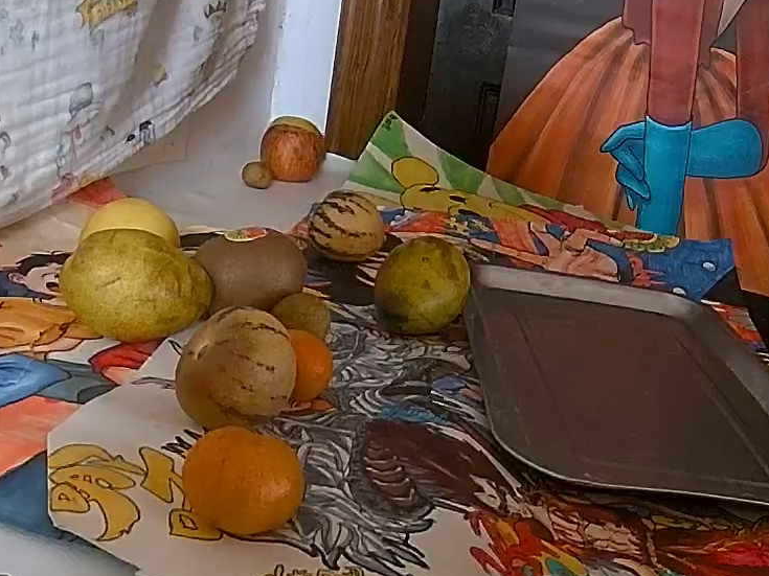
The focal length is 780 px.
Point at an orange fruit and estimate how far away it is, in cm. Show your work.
Pixel: (245, 483)
Edge pixels: (184, 463), (301, 502)
Size in the image = √((301 − 184)² + (502 − 463)²) = 123 px
True size ≈ 3.8 cm
Depth = focal length × true size ÷ size in the image = 780 × 3.8 ÷ 123 = 24.1 cm
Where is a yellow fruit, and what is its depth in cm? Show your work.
Pixel: (129, 285)
Edge pixels: (101, 333), (166, 244)
Size in the image = √((166 − 101)² + (333 − 244)²) = 110 px
True size ≈ 5.1 cm
Depth = focal length × true size ÷ size in the image = 780 × 5.1 ÷ 110 = 36.2 cm
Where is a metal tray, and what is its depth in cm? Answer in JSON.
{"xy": [611, 384], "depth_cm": 40.5}
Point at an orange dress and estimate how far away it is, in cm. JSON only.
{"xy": [658, 63], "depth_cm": 91.6}
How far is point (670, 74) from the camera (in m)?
0.92
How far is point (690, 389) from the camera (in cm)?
40.8
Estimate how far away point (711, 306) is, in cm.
50.6
